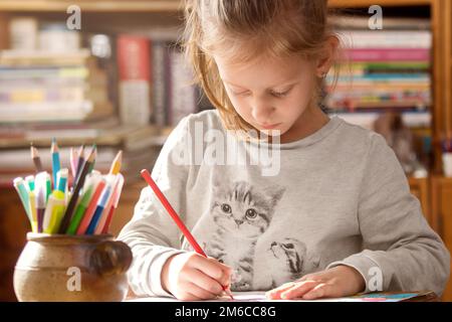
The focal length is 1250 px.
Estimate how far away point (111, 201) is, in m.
1.171
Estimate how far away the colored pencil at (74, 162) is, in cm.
122.6
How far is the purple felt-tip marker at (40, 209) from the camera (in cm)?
116.5
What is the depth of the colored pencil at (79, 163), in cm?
119.5
